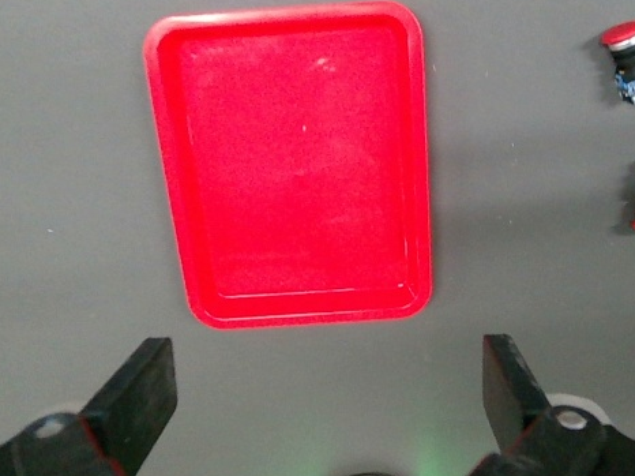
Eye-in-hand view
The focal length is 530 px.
Q1. From the point of view of a person staring straight into this camera, is the red-capped button at <619, 34> toward their left or right?
A1. left

Q2. If the image were rotated by two quarter turns, would the red-capped button at <619, 34> sit on the left or right?
A2. left

